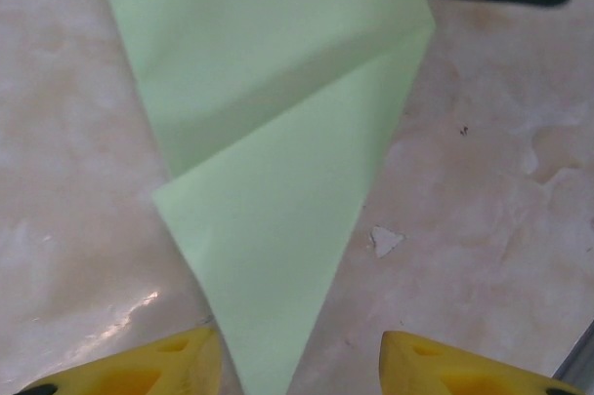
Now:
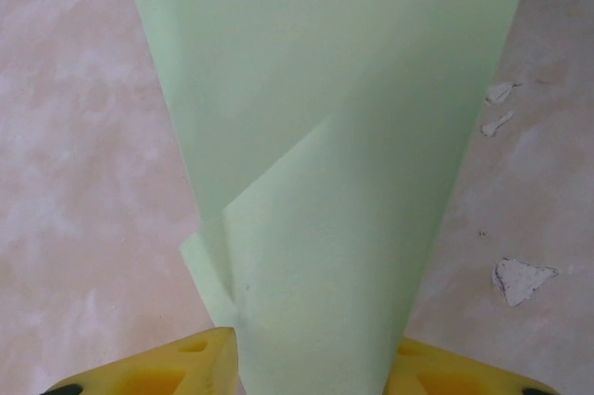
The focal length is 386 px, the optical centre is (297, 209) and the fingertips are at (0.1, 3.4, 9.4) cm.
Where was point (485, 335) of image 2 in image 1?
[361, 276]
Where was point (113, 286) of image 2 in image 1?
[50, 218]
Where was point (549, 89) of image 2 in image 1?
[410, 118]
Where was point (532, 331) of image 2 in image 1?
[389, 274]
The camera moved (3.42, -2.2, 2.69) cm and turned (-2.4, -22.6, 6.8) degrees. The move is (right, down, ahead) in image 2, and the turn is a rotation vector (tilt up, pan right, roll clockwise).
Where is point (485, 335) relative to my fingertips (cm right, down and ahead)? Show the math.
In image 1: (361, 276)
Lens distortion: small
Without the rotation = (361, 276) rotated by (2.4, 22.6, -6.8) degrees = (545, 250)
Disparity in y = 250 - 335 = -85 px
Pixels from centre = 250 - 209 = 41 px
Depth = (focal length × move down - pixels from centre × move ahead) / disparity = (386 × (-2.2) - 41 × 2.69) / (-85) = (-849.2 - 110.29) / (-85) = -959.49 / (-85) = 11.3 cm
Right of the camera = (x - centre x) × depth / focal length = (485 - 297) × 11.3 / 386 = 5.5 cm
Down from the camera = (y - centre y) × depth / focal length = (335 - 209) × 11.3 / 386 = 3.7 cm
Offset = (right, down, depth) - fingertips = (5.5, 3.7, 11.3) - (0.1, 3.4, 9.4) = (5.4, 0.3, 1.9) cm
Between the fingers? no
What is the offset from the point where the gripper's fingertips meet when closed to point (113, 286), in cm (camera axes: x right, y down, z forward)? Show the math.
In image 1: (50, 218)
Lens distortion: small
Without the rotation = (50, 218) rotated by (2.4, 22.6, -6.8) degrees = (230, 218)
Disparity in x = 230 - 113 = 117 px
Pixels from centre = 230 - 297 = -67 px
Depth = (focal length × move right - pixels from centre × move ahead) / disparity = (386 × 3.42 - (-67) × 2.69) / 117 = (1320.12 - (-180.23)) / 117 = 1500.35 / 117 = 12.8 cm
Right of the camera = (x - centre x) × depth / focal length = (113 - 297) × 12.8 / 386 = -6.1 cm
Down from the camera = (y - centre y) × depth / focal length = (286 - 209) × 12.8 / 386 = 2.6 cm
Offset = (right, down, depth) - fingertips = (-6.1, 2.6, 12.8) - (0.1, 3.4, 9.4) = (-6.2, -0.8, 3.4) cm
Between the fingers? no
